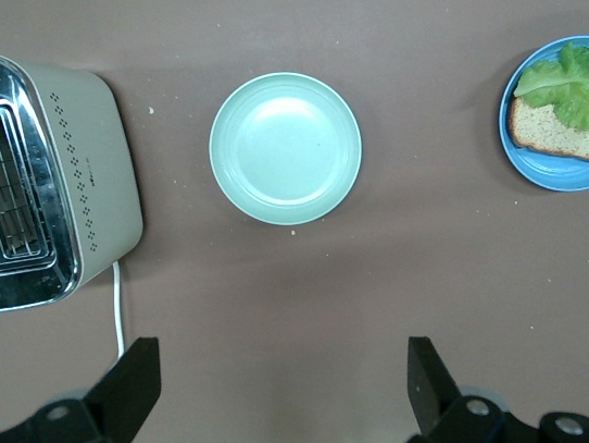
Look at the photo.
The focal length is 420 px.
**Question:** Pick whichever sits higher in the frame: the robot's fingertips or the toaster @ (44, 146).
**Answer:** the toaster @ (44, 146)

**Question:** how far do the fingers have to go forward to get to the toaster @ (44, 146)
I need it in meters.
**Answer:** 0.236 meters

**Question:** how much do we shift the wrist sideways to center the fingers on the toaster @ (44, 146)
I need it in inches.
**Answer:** left 9.5 inches

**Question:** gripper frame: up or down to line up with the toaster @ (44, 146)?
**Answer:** up

